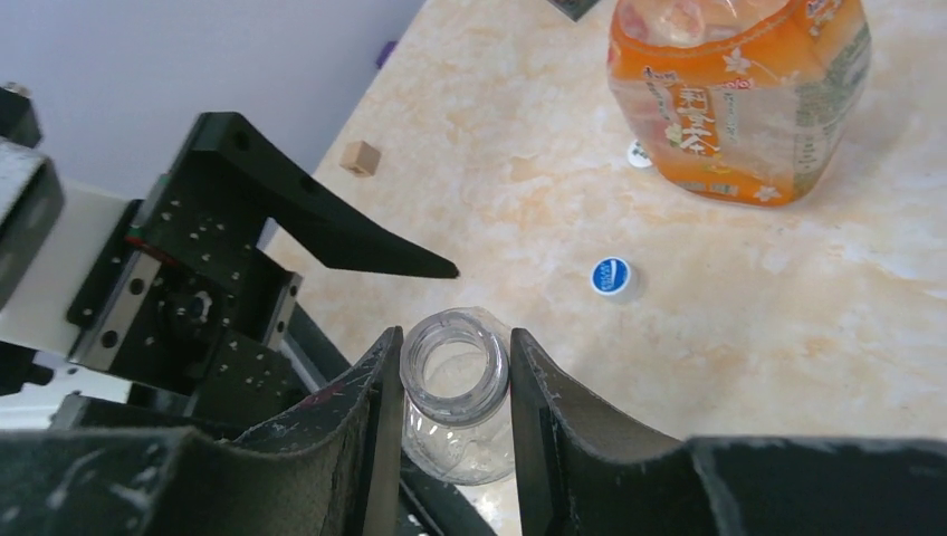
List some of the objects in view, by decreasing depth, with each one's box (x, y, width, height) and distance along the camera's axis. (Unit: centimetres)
small wooden block: [339, 141, 42, 37]; 55.4 cm
white round cap: [626, 140, 27, 29]; 35.9 cm
white round cap: [590, 257, 49, 45]; 33.0 cm
orange plastic bag: [608, 0, 262, 207]; 22.6 cm

